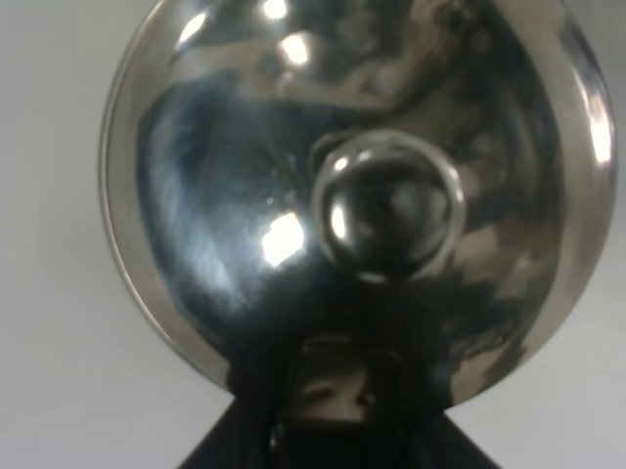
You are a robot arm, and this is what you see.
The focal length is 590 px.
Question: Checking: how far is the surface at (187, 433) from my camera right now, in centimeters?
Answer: Its depth is about 27.3 cm.

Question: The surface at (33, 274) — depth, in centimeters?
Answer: It's 28.8 cm away.

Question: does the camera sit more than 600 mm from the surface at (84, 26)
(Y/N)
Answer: N

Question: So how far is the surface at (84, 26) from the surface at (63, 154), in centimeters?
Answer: Looks like 6.1 cm.

